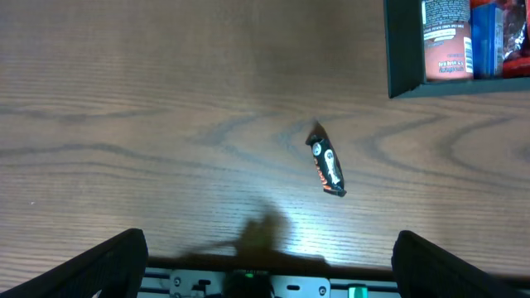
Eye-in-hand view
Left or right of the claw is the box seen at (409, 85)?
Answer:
right
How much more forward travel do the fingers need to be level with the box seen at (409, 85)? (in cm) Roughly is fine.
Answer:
22
